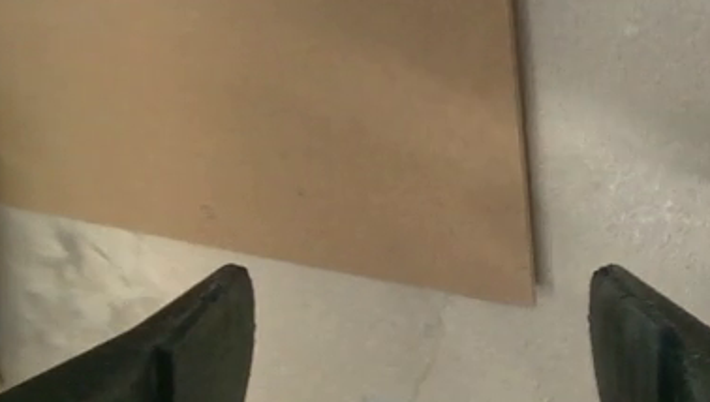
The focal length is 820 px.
- Which one is more distant from the lens: the spot at column 278, row 286 or the spot at column 237, row 376?
= spot at column 278, row 286
- Which one is more distant from the lens: the spot at column 316, row 32 or the spot at column 667, row 290?
= spot at column 316, row 32
- Which one is more distant from the lens: the spot at column 141, row 258 or the spot at column 573, row 371?
= spot at column 141, row 258
- If I'm looking through this camera, how far away is the spot at column 290, row 384, in centimeters? Digits only.
= 27.8
